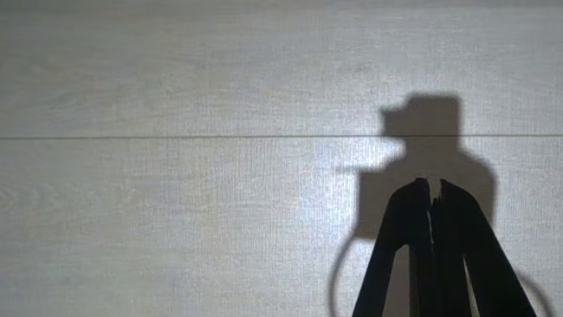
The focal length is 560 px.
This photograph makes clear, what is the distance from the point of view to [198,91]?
0.610 metres

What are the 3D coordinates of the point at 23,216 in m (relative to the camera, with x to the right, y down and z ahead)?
(-0.267, 0.064, 0.648)

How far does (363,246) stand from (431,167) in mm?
107

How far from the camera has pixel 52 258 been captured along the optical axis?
64.1cm

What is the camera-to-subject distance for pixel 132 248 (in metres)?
0.622

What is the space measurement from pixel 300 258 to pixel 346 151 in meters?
0.121

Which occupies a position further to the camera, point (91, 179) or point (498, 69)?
point (91, 179)

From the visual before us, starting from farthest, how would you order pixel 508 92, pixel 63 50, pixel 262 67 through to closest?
pixel 63 50 > pixel 262 67 > pixel 508 92

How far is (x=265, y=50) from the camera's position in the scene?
1.958 ft

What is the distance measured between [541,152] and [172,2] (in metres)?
0.402

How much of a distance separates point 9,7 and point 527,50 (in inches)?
20.77

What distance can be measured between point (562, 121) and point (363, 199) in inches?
8.50

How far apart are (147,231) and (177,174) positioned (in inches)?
2.71

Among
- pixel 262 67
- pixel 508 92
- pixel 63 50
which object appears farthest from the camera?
pixel 63 50

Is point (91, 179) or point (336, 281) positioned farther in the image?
point (91, 179)

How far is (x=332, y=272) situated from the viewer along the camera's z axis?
579 mm

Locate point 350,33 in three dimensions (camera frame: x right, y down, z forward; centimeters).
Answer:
(7.2, -12.5, 58.0)

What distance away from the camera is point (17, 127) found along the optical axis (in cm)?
65.0

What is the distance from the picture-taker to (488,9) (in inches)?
21.71

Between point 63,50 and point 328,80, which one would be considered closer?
point 328,80

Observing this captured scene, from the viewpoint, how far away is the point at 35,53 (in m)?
0.646

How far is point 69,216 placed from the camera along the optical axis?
25.08 inches

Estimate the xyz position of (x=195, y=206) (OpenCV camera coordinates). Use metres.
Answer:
(-0.086, 0.051, 0.609)
